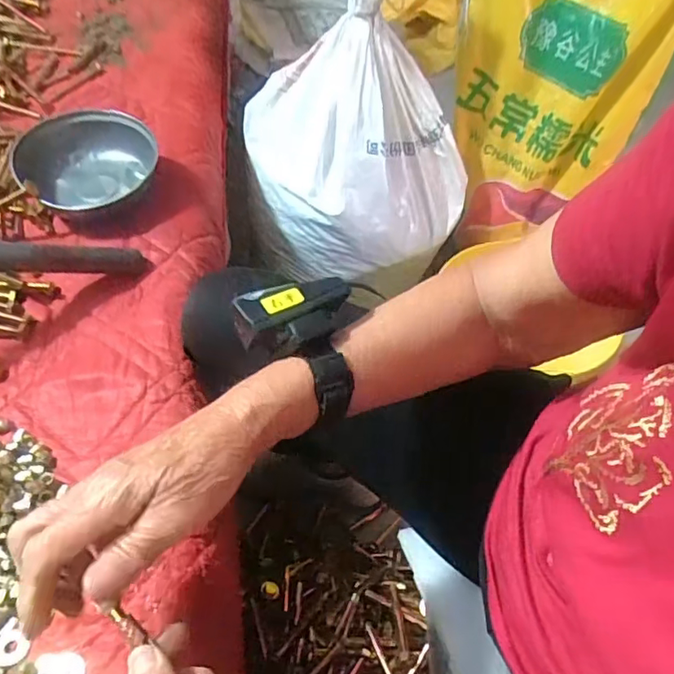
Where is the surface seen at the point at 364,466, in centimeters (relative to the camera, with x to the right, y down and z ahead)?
(2.6, 11.9, 49.5)

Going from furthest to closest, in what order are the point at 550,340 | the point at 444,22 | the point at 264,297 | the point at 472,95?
the point at 444,22 → the point at 472,95 → the point at 550,340 → the point at 264,297

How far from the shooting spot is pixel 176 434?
29.5cm

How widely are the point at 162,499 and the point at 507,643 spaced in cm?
24.9

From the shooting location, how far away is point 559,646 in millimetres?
313

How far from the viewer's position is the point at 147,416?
44.8 cm

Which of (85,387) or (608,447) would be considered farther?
(85,387)

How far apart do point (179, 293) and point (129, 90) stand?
41.0 cm

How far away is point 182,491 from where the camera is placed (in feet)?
0.89

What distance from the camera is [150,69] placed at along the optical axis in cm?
83.6

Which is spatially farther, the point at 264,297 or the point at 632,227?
the point at 264,297

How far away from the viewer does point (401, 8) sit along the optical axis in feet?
5.63

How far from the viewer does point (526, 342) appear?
1.264 ft

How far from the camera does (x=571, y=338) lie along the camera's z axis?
36.9cm

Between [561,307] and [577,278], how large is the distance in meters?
0.03

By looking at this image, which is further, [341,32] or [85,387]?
[341,32]

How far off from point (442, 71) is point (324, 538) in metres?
1.57

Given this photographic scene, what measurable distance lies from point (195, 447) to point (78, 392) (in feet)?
0.71

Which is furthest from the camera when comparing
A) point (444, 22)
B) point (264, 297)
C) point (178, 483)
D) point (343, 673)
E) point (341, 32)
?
point (444, 22)

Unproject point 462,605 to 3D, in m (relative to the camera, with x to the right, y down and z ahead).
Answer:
(0.109, 0.235, 0.461)

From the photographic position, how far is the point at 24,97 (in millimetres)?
775

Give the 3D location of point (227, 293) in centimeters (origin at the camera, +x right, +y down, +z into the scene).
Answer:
(-9.0, -3.2, 47.3)

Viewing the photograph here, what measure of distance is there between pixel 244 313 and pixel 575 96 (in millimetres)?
659
